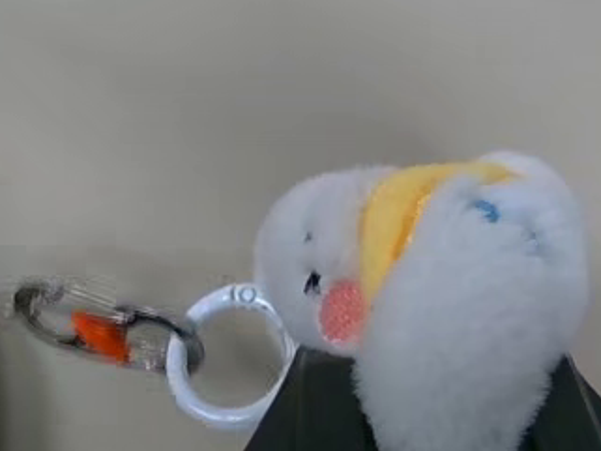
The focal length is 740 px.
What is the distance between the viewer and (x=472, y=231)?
70 mm

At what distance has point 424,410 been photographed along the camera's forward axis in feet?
0.214

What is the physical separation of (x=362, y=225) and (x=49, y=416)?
4.06 inches

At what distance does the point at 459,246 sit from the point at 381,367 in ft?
0.045

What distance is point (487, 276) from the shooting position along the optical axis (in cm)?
6.8

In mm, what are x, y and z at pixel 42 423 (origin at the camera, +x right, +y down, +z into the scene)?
(-54, 42, 156)

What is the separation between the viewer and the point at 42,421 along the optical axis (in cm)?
15.6

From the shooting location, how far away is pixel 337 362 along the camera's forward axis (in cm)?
7.7

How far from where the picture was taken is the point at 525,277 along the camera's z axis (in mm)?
68

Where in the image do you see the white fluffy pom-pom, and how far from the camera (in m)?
(440, 332), 0.066 m

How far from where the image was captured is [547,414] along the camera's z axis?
0.214 feet

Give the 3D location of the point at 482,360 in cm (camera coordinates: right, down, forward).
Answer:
(1.6, 1.2, 6.5)

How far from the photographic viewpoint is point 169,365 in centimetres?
14.5
